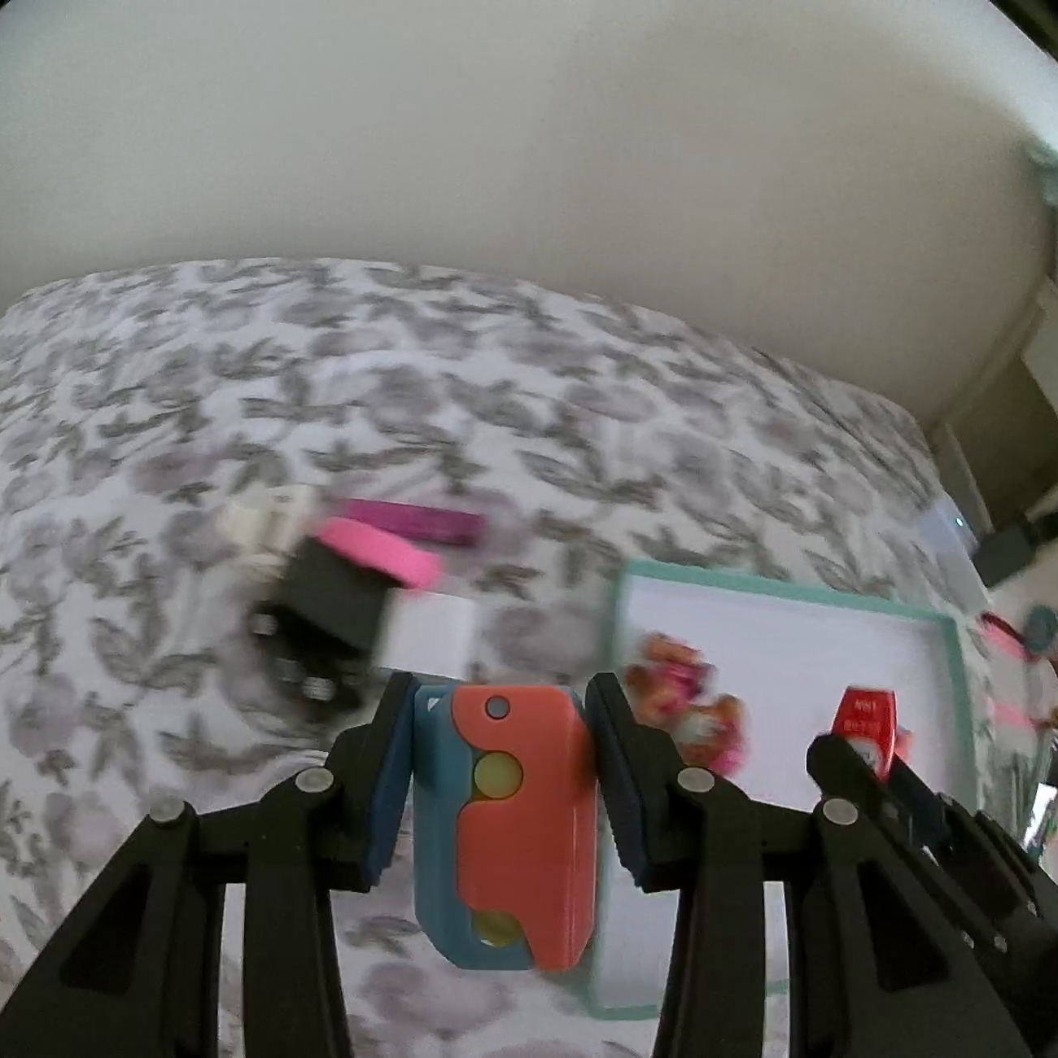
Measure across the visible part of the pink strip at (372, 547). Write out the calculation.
Actual size ~ 6.3 cm
Endpoints: (323, 525), (438, 577)
Size in pixels = sqrt((438 - 323)**2 + (577 - 525)**2) = 126 px
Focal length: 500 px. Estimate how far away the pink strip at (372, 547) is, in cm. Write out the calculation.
Depth = focal length * actual size / size in pixels = 500 * 6.3 / 126 = 25.0 cm
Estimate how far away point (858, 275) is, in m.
0.371
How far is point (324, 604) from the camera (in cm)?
22.2
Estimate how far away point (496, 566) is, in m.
0.284
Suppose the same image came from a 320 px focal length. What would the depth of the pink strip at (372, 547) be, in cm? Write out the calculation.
Depth = focal length * actual size / size in pixels = 320 * 6.3 / 126 = 16.0 cm
